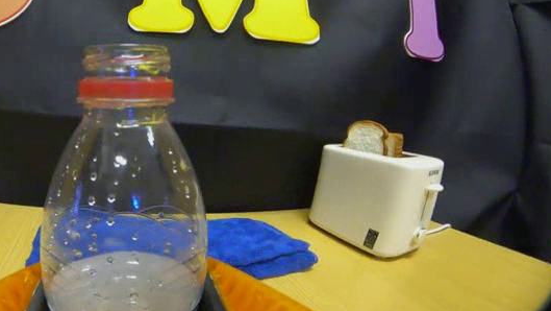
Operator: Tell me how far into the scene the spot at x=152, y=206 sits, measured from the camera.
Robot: 8.5 centimeters
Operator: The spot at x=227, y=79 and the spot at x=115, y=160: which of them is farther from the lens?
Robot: The spot at x=227, y=79
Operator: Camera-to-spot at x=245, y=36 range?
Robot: 50.3 centimeters
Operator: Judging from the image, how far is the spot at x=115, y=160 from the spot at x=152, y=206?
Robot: 1.8 centimeters
